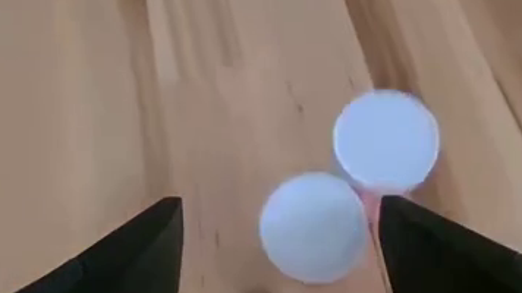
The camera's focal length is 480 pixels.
**The round white cap at x=313, y=220 — how wide is it in reality?
(A) 4.1 centimeters
(B) 2.5 centimeters**
(B) 2.5 centimeters

